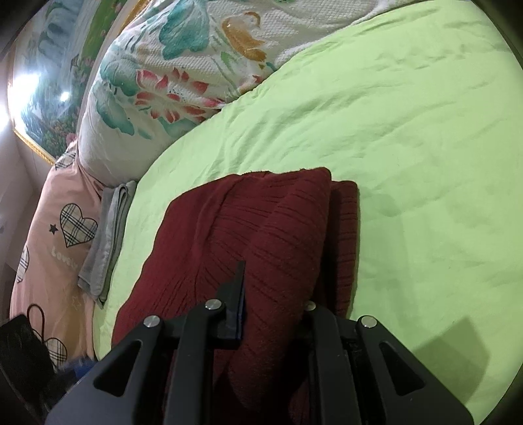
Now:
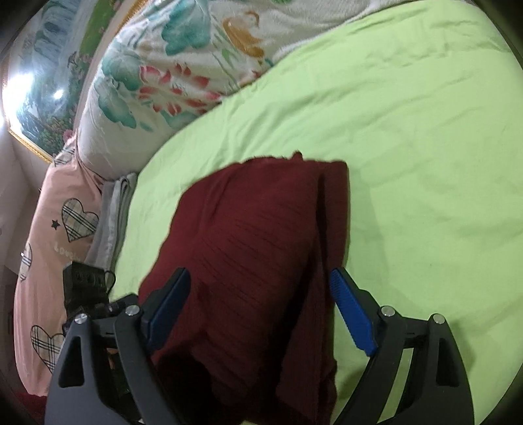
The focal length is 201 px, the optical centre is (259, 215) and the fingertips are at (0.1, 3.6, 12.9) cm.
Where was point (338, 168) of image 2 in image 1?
[347, 190]
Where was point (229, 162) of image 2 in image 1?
[225, 174]
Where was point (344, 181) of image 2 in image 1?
[352, 205]
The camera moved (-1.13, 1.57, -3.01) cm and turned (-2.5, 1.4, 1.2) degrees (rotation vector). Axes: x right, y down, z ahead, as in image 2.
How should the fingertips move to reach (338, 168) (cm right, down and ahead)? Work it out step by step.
In image 1: (347, 190)
Lens distortion: too large to triangulate
Depth ≈ 15.5 cm
Right of the camera ≈ 6.6 cm
Down from the camera ≈ -3.9 cm
Offset = (right, down, depth) - fingertips = (6.6, -3.9, 15.5) - (0.1, 3.6, 12.9) = (6.5, -7.5, 2.6) cm
Between the fingers? no
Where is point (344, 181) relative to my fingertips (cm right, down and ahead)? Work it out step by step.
In image 1: (352, 205)
Lens distortion: too large to triangulate
Depth ≈ 14.9 cm
Right of the camera ≈ 6.8 cm
Down from the camera ≈ -2.7 cm
Offset = (right, down, depth) - fingertips = (6.8, -2.7, 14.9) - (0.1, 3.6, 12.9) = (6.7, -6.3, 2.0) cm
Between the fingers? no
